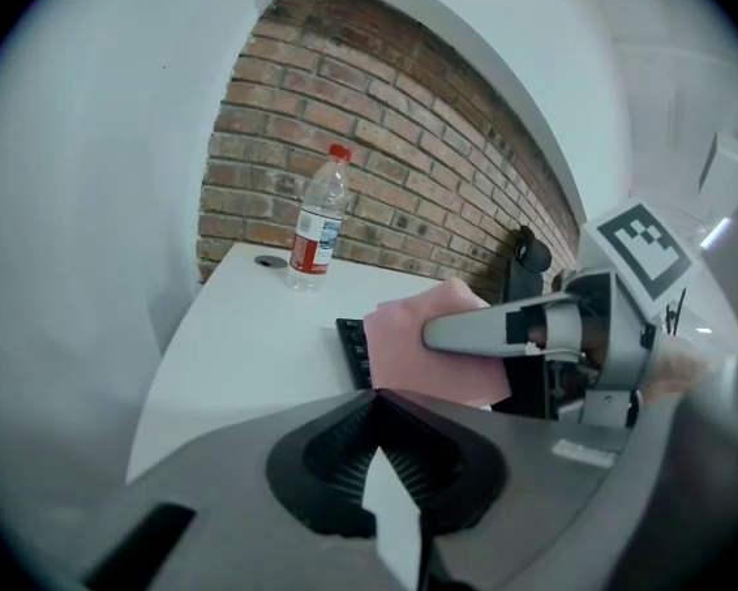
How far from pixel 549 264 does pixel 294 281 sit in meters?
1.157

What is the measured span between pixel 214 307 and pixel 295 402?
0.533 ft

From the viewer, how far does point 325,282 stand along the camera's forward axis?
1.245 feet

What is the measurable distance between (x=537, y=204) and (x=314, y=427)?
1.211m

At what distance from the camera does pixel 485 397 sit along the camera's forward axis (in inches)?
4.82

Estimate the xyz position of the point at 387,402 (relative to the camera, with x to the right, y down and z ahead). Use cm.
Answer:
(1.0, 5.6, 9.5)

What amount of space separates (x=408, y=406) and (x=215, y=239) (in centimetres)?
52.1

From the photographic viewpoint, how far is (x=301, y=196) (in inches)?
16.58

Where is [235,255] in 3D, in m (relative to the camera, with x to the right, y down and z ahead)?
(-0.272, -0.082, 0.354)

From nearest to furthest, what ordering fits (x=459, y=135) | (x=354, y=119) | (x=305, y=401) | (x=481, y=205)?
(x=305, y=401) → (x=354, y=119) → (x=459, y=135) → (x=481, y=205)

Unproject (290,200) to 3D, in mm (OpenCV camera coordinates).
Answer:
(-184, -222, 416)

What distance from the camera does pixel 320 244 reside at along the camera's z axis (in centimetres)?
28.2

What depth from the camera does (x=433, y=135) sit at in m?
0.445

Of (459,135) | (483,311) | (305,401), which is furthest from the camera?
(459,135)

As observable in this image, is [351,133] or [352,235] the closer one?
[351,133]

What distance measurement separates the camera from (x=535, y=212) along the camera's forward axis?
76.3 cm

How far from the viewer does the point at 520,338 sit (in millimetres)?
95

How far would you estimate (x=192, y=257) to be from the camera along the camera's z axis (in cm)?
37.3

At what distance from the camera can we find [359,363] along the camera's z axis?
7.17 inches

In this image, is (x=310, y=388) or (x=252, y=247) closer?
(x=310, y=388)

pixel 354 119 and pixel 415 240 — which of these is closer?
pixel 354 119

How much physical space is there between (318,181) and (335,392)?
0.865 feet

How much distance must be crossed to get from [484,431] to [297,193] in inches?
19.83
